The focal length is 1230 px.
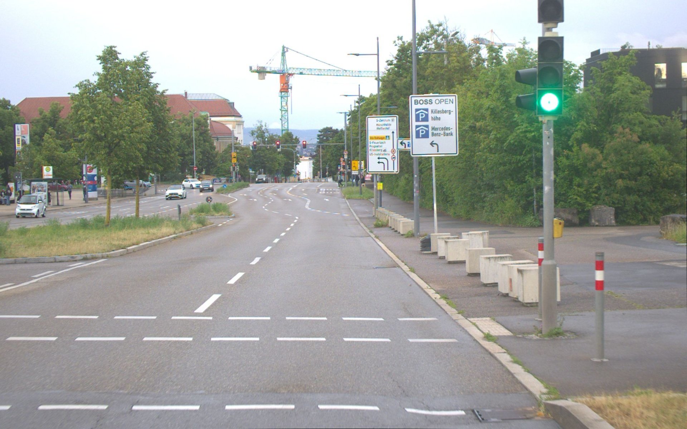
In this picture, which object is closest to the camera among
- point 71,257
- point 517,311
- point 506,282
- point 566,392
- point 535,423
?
point 535,423

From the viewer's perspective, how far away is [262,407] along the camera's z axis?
8.84 m

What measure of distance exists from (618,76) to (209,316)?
1418 inches

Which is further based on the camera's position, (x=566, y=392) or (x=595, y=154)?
(x=595, y=154)

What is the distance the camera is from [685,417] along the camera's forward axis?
25.9 feet

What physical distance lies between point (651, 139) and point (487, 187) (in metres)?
8.49

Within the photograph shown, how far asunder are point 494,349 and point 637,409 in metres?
4.17

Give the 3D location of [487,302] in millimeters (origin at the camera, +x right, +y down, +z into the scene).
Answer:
(2101, 1324, 17610)

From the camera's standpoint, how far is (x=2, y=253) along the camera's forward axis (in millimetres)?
25936

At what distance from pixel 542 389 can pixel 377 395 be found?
1311 millimetres

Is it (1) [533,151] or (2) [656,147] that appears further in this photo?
(1) [533,151]

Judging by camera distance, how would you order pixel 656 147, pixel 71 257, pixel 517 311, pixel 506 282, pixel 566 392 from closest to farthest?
pixel 566 392, pixel 517 311, pixel 506 282, pixel 71 257, pixel 656 147

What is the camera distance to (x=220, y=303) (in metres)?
17.1

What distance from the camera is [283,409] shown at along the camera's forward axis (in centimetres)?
883

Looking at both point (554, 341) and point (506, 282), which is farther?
point (506, 282)

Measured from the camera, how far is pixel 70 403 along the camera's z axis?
8.90 metres

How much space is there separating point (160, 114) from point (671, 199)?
825 inches

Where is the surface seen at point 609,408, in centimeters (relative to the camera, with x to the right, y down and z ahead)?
(186, 136, 849)

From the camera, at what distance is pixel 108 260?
27.0m

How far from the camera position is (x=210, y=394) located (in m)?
9.50

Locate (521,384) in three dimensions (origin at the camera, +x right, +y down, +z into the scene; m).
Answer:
(1.49, 1.43, 10.15)

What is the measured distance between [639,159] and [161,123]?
17445mm

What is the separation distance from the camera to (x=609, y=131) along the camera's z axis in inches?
1859
